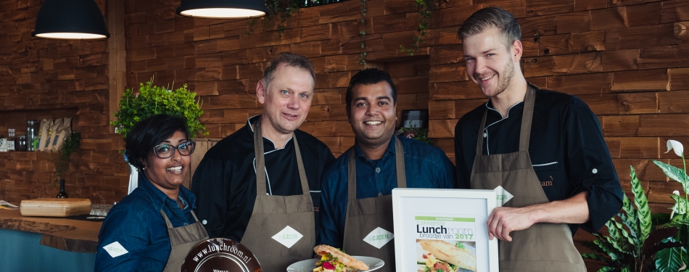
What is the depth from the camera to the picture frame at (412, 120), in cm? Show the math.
Edges: (400, 119), (428, 119)
Real size across the view ≈ 22.1 cm
Size in the image = 428 - 400 = 28 px
Focal length ≈ 640 px
Distance = focal length * real size / size in the image = 640 * 22.1 / 28 = 505.1 cm
